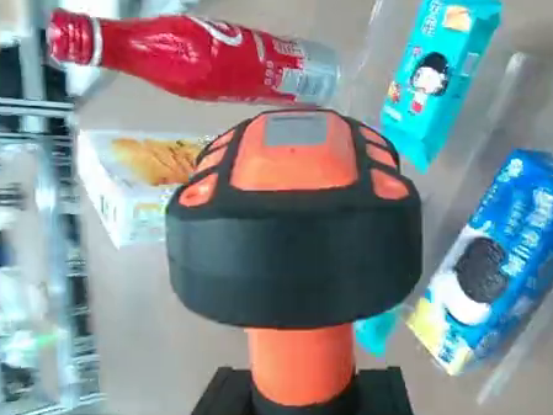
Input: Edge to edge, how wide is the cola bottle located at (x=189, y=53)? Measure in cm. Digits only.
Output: 4.8
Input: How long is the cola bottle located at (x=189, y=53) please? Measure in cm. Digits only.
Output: 18.3
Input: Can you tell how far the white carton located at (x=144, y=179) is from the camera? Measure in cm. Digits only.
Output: 30.8
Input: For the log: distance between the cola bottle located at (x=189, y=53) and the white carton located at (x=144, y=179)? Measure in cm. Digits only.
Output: 8.4
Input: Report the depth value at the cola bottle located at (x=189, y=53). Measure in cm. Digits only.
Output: 28.7
